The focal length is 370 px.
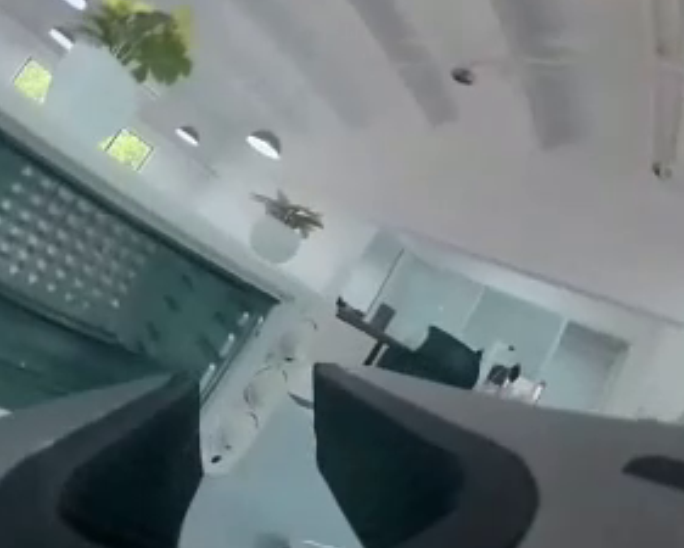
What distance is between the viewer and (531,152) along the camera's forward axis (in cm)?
381.6

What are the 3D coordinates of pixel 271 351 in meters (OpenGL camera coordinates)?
(-0.072, -0.083, -0.389)

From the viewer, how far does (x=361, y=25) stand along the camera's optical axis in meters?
3.233

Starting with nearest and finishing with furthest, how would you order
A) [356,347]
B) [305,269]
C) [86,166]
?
[86,166] → [356,347] → [305,269]

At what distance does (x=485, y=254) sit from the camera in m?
3.785

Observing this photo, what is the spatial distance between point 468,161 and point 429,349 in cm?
331.2

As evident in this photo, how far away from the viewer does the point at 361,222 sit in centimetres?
508.6

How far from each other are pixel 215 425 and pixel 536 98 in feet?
12.758

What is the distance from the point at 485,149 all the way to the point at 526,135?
52.3 centimetres

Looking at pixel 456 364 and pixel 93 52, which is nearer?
pixel 93 52

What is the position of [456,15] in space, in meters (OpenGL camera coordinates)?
(1.110, 2.156, -2.726)

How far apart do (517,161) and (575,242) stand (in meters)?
1.114

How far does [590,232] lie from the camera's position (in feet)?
10.661

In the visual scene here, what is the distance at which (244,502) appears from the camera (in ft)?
1.469

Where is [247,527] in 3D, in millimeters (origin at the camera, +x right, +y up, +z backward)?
(-95, -304, -402)

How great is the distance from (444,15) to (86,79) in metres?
3.517

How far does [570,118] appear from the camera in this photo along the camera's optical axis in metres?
3.168

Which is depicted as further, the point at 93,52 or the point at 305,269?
the point at 305,269

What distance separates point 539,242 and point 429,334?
100.62 inches

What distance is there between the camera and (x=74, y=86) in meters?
0.219

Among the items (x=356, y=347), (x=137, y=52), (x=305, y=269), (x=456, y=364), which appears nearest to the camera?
(x=137, y=52)

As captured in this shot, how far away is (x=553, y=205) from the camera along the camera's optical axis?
352.4 cm

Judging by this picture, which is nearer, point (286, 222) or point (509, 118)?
point (286, 222)
